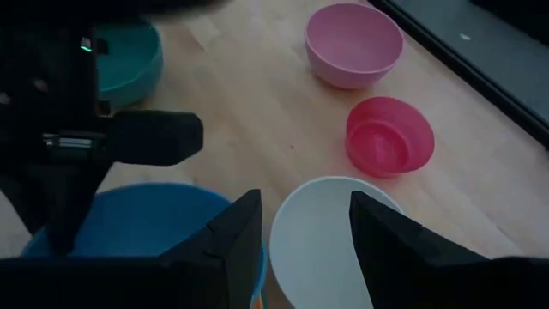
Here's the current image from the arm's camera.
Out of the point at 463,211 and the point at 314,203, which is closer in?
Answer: the point at 314,203
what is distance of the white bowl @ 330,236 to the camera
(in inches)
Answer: 13.9 in
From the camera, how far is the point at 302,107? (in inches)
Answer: 17.4 in
